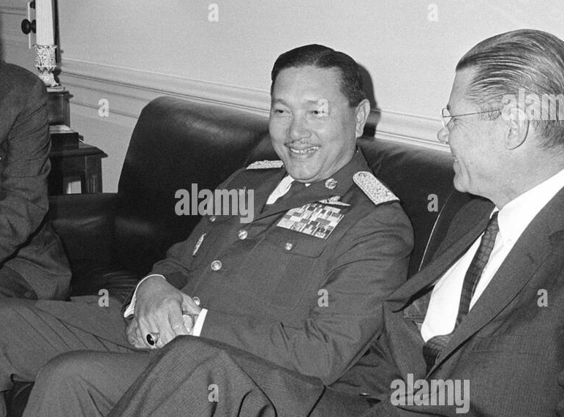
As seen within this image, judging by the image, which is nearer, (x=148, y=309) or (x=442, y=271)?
(x=442, y=271)

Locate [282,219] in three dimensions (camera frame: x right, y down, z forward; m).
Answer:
(0.00, 0.02, 1.95)

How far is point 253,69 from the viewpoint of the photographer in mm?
2852

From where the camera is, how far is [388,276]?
175 cm

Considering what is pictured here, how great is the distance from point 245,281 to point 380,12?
0.87 m

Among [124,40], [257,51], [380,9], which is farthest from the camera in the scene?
[124,40]

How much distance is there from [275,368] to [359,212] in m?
0.45

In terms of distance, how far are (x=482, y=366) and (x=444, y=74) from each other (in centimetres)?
101

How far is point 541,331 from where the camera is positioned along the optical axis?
1.36 meters

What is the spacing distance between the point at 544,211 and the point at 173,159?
143 centimetres

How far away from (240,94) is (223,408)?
160cm

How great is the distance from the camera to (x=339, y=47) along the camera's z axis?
2532 millimetres

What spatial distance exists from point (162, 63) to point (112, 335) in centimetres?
148

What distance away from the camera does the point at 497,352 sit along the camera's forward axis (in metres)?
1.39

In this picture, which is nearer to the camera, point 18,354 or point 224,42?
point 18,354

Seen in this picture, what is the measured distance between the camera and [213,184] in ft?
8.15

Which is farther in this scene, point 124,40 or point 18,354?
point 124,40

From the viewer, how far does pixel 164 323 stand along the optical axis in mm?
1842

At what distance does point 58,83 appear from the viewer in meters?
3.57

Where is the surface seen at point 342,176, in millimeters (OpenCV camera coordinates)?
(124, -65, 1937)

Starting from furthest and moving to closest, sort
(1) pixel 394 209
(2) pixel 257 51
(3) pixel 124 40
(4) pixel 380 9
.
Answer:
(3) pixel 124 40 > (2) pixel 257 51 > (4) pixel 380 9 > (1) pixel 394 209

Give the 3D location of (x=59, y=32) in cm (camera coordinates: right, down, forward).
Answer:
(-94, -75, 392)

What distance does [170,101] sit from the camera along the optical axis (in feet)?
9.39
